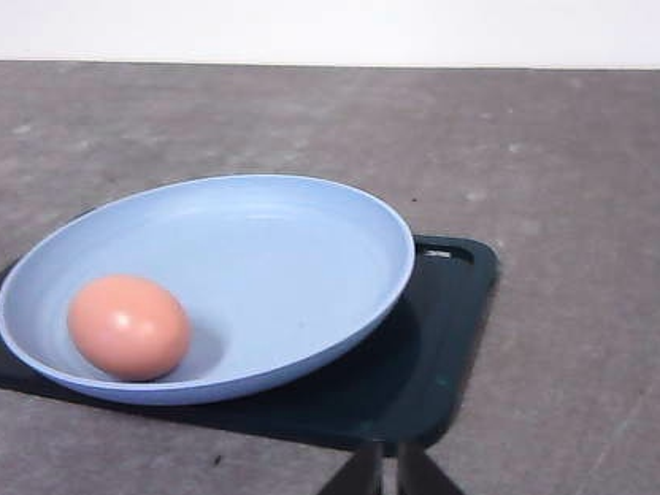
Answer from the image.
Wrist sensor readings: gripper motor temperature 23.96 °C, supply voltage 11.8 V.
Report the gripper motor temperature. 23.96 °C
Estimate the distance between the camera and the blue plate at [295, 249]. 411 mm
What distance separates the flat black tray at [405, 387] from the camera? 307 mm
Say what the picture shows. The picture shows an egg on a light blue plate, which is set on a dark tray.
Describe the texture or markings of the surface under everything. It is a mottled grey-brown with lighter patches and a few small dark specks.
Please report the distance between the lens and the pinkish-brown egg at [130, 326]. 304 mm
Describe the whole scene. A light blue plate holding a pinkish-brown egg sits on a dark tray. The tray rests on a mottled grey-brown surface with a white area behind it. Dark gripper tips are visible at the bottom edge.
